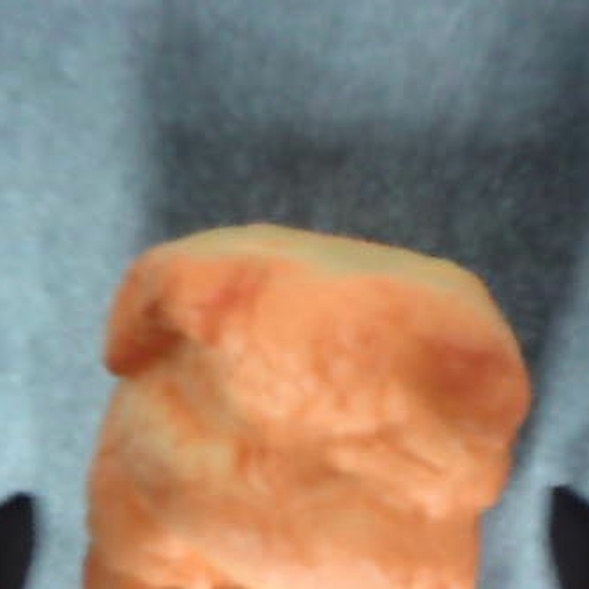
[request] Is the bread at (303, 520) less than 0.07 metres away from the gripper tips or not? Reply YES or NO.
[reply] YES
